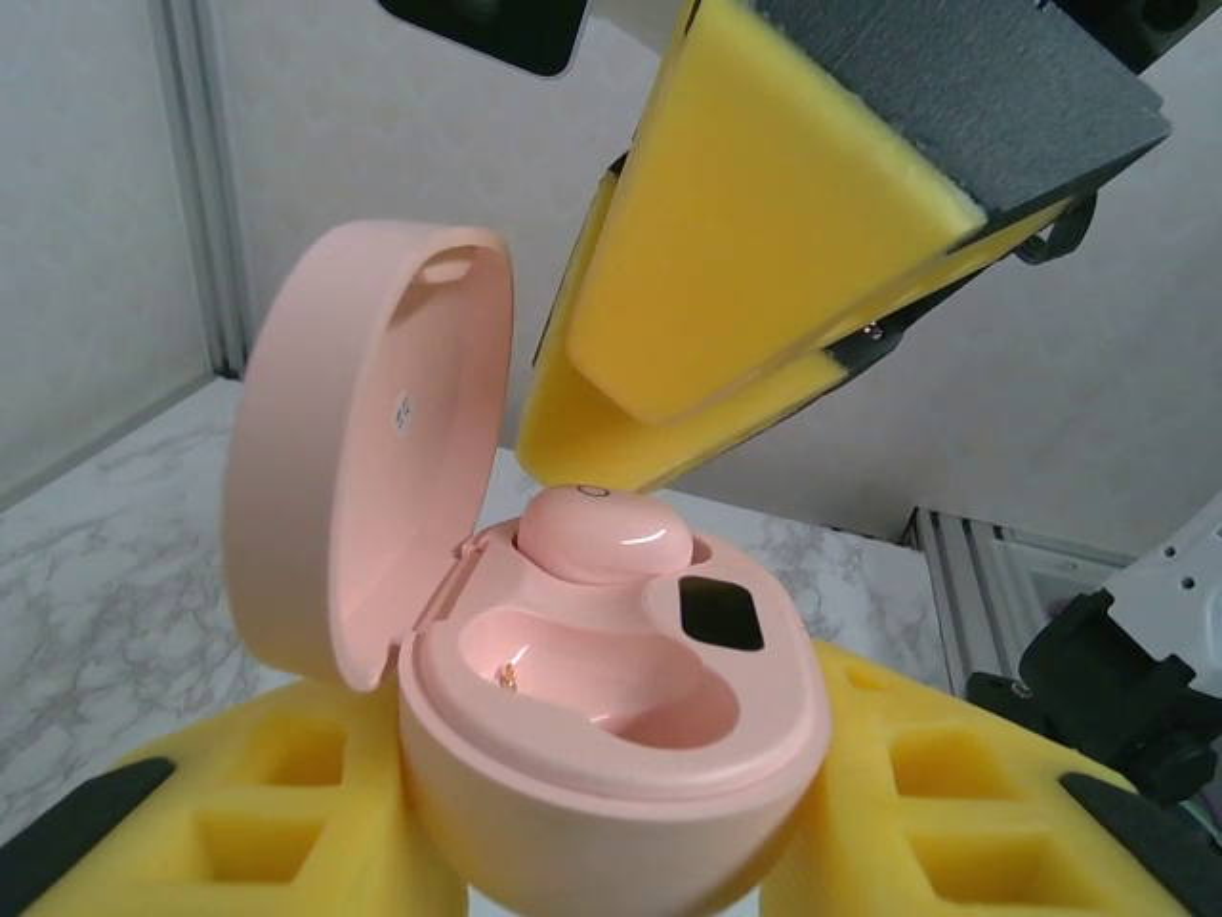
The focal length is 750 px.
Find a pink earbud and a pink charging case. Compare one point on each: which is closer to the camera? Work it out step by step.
Pink earbud: at (596, 535), depth: about 8.3 cm
Pink charging case: at (631, 774), depth: about 5.2 cm
Comparison: 5.2 < 8.3
Closer: pink charging case
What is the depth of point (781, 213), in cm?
7.1
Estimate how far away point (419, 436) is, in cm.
8.6
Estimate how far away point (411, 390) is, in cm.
8.0
